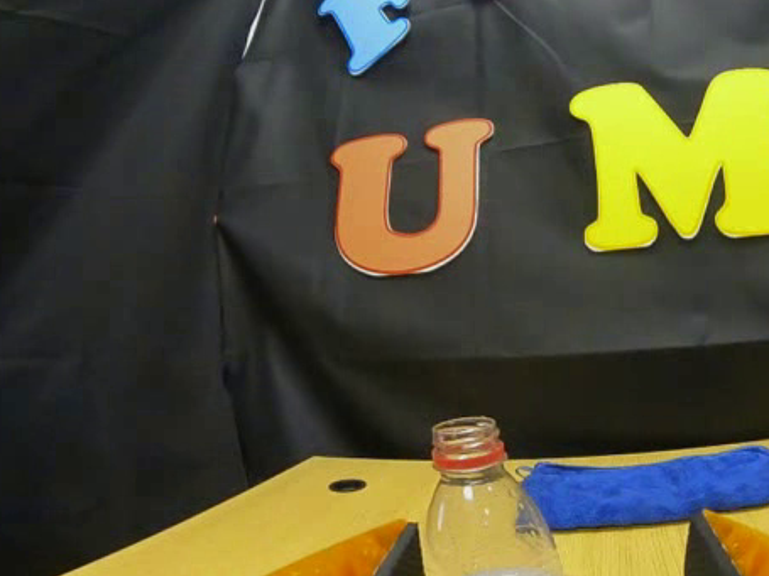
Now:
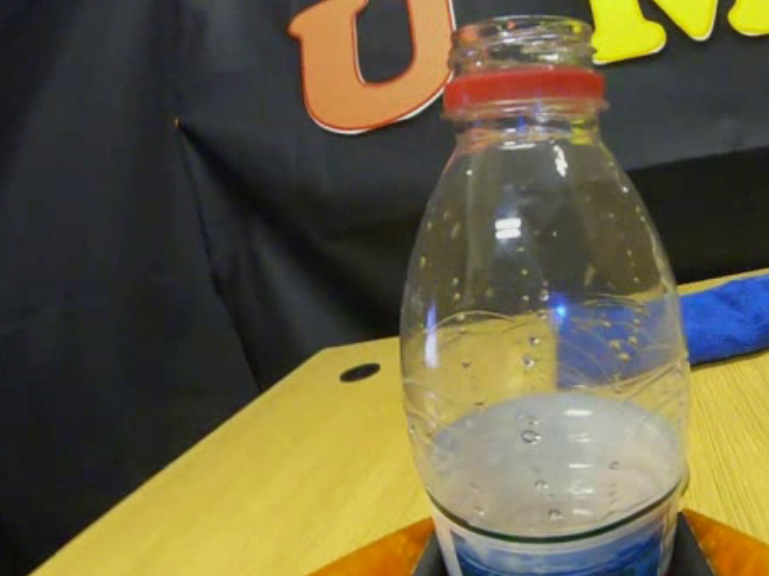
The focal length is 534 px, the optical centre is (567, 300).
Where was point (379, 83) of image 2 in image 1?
[404, 233]
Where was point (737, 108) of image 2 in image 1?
[710, 306]
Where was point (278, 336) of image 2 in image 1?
[274, 436]
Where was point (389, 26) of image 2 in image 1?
[421, 178]
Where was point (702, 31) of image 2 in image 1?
[690, 229]
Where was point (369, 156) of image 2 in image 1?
[384, 298]
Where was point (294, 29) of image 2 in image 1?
[336, 159]
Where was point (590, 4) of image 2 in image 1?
[597, 191]
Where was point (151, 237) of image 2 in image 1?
[173, 320]
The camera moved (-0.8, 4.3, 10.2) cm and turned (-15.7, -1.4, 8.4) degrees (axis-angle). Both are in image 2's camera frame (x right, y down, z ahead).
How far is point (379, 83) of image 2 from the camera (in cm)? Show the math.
In image 1: (404, 233)
Lens distortion: too large to triangulate
Estimated depth ≈ 64.9 cm
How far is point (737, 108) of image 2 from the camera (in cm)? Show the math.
In image 1: (710, 306)
Lens distortion: too large to triangulate
Estimated depth ≈ 59.4 cm
